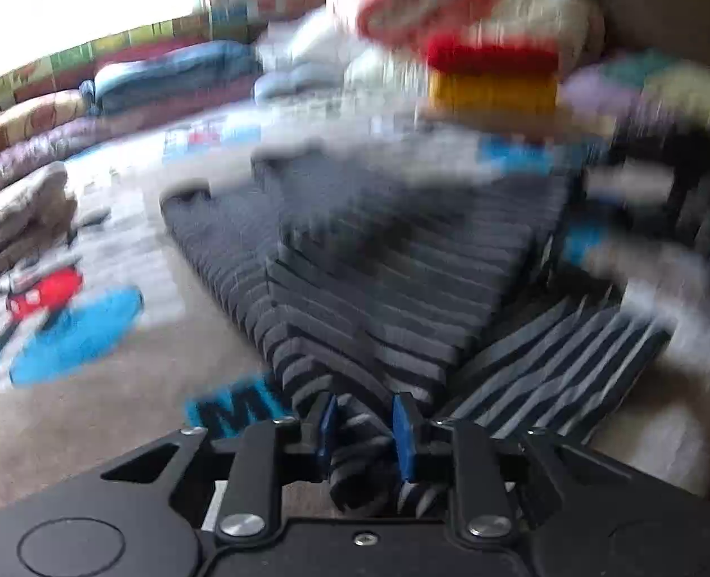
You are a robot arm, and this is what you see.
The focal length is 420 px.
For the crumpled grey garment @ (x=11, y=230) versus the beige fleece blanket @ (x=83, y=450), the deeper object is the crumpled grey garment.
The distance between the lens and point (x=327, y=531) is 5.9 cm.
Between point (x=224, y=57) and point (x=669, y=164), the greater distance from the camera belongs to point (x=224, y=57).
